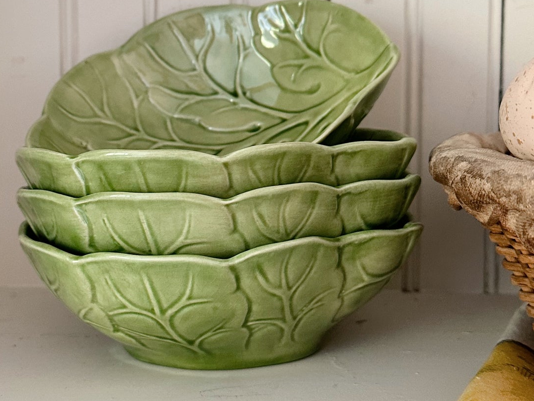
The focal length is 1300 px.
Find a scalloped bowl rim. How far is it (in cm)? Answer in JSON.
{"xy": [212, 259], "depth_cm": 49.7}
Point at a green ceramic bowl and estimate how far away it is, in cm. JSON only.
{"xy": [225, 296], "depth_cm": 50.3}
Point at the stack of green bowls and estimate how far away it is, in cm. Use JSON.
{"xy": [220, 183], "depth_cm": 50.2}
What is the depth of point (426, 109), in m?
0.668
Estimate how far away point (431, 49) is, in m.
0.667
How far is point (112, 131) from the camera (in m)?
0.638
